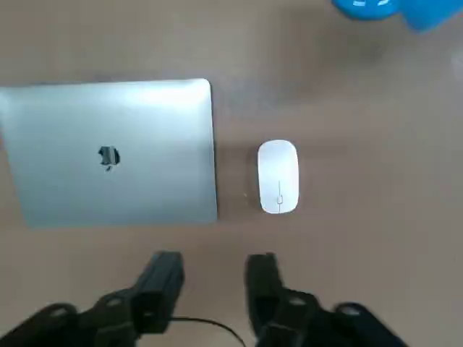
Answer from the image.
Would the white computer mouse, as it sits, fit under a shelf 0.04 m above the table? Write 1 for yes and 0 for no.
1
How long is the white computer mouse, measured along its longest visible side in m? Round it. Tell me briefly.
0.11 m, roughly.
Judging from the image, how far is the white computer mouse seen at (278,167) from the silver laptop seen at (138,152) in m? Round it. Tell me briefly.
Around 0.20 m.
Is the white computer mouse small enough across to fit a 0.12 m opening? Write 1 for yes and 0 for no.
1
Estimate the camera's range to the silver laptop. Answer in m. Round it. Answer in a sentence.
The silver laptop sits about 0.41 m away.
